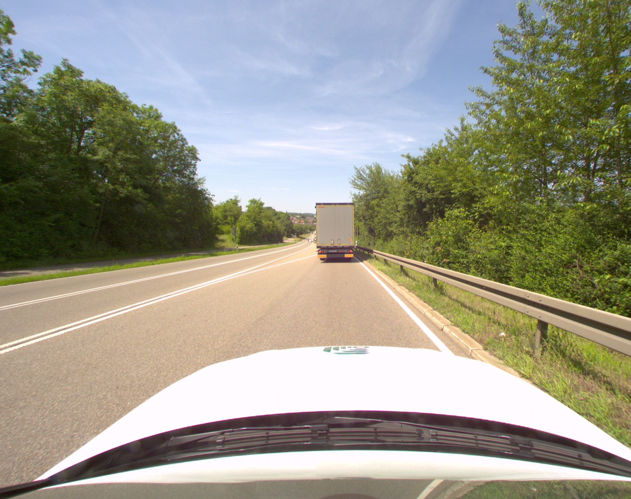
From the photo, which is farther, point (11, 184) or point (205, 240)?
point (205, 240)

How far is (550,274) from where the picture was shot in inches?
226

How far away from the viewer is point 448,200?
13244 millimetres

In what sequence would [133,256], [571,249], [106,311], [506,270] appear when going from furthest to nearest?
[133,256], [506,270], [106,311], [571,249]

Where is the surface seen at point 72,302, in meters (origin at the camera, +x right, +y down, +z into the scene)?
(-6.13, 1.31, 7.90)

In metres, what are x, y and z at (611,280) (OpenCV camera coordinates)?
(4.65, 0.49, 4.00)

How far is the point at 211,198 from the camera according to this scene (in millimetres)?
44490

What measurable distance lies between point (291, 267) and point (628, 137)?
1353 centimetres

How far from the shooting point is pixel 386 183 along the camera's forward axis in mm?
29988

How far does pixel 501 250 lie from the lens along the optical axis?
6.98m

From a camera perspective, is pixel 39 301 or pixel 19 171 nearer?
pixel 39 301

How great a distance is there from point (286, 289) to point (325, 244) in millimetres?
9974

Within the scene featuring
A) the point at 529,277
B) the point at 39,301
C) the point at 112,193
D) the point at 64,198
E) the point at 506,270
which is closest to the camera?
the point at 529,277

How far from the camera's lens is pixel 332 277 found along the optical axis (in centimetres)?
1139

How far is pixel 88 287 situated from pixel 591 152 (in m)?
14.1

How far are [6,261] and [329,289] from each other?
20.8m

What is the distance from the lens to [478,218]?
10.1 m

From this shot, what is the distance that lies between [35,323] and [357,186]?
98.2 ft

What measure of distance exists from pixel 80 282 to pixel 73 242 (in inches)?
595

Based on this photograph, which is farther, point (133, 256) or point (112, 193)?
point (133, 256)

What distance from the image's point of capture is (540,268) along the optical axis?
590cm

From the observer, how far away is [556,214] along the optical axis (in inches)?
236

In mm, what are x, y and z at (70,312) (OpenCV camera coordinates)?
(-5262, 1328, 6721)
